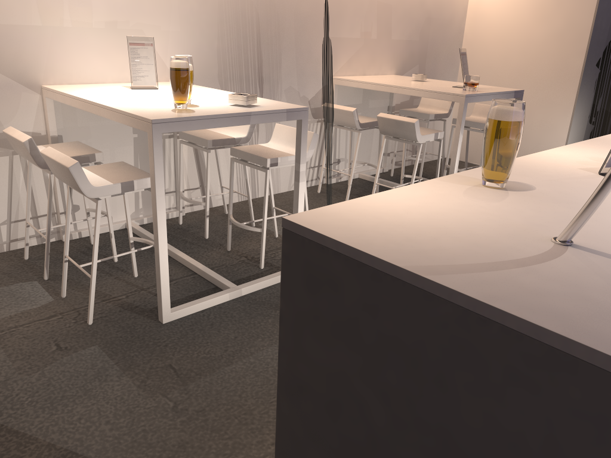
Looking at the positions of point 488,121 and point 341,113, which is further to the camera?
point 341,113

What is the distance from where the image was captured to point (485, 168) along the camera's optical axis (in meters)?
1.55

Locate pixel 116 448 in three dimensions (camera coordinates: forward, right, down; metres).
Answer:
(2.00, -0.72, 0.83)

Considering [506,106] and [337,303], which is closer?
[337,303]

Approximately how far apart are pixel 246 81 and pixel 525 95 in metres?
3.45

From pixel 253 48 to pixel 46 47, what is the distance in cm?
168

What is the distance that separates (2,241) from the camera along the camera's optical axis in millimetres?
3578

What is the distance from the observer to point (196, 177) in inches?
176

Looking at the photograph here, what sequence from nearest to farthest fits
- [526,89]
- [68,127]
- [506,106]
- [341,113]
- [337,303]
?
[337,303] < [506,106] < [68,127] < [341,113] < [526,89]

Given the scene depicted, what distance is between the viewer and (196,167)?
446 centimetres

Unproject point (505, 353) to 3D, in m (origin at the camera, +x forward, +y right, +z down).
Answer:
(0.87, 0.33, 0.21)

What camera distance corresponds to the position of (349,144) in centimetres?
538

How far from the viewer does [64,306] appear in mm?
2965

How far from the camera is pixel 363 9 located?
5.25 m

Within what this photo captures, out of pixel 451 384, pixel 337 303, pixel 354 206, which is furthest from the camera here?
pixel 354 206

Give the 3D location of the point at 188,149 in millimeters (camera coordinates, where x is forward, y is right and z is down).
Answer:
(4351, -964, -655)

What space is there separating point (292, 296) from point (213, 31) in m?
3.47

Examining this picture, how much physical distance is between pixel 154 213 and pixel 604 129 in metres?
3.86

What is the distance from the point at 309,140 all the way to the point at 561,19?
386 centimetres

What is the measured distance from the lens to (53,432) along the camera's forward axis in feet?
6.75

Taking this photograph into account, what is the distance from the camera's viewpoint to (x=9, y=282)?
10.5 feet

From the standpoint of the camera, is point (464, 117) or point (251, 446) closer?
point (251, 446)

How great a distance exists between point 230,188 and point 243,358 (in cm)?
142
